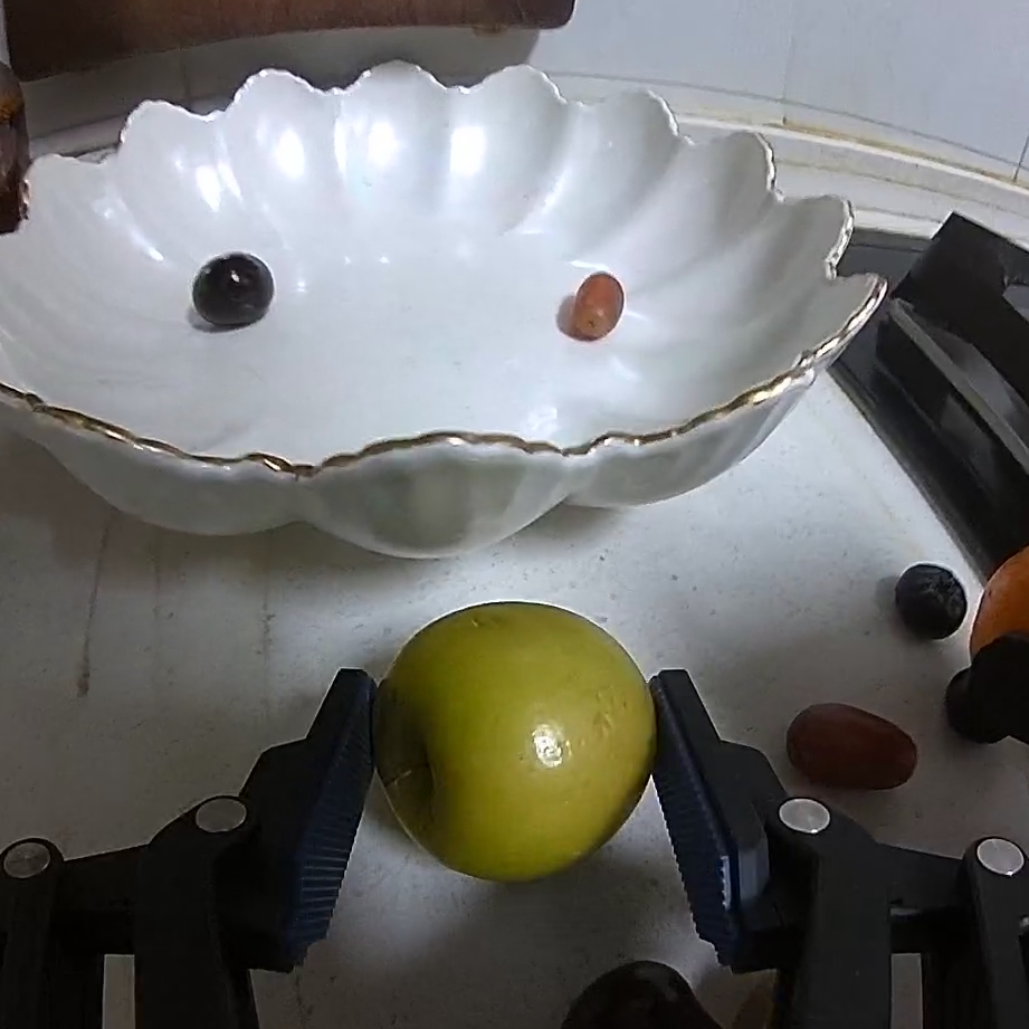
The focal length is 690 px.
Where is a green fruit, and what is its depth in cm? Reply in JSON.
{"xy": [515, 721], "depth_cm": 9.4}
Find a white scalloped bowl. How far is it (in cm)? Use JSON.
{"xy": [409, 403], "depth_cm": 20.1}
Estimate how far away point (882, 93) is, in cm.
33.7
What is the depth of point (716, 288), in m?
0.227
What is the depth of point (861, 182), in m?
0.373
